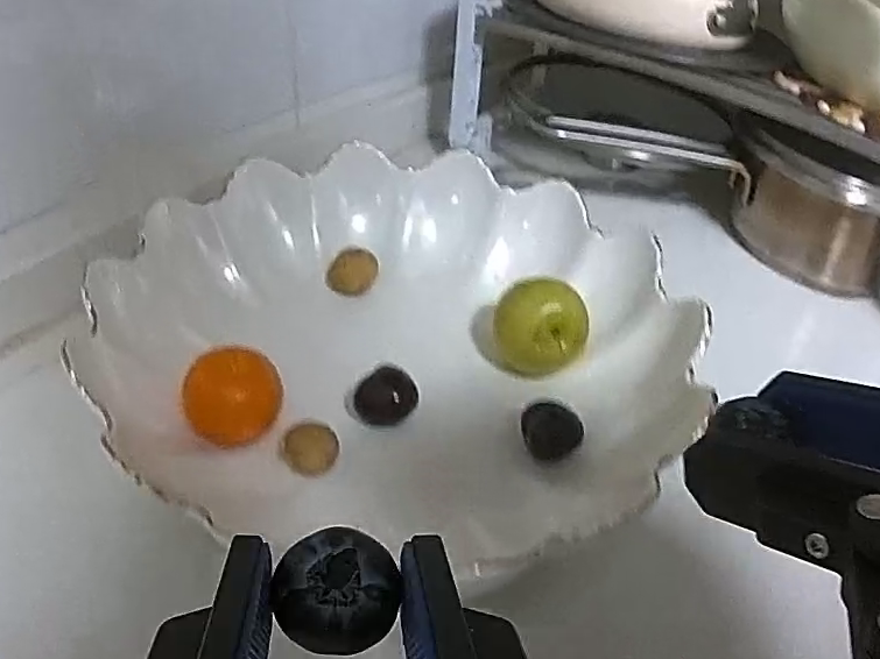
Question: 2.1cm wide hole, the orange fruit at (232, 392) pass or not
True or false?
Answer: false

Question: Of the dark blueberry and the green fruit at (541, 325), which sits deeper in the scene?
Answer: the green fruit

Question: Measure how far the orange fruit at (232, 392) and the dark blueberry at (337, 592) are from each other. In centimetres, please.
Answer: approx. 19.7cm

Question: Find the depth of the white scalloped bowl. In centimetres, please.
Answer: approx. 33.1cm

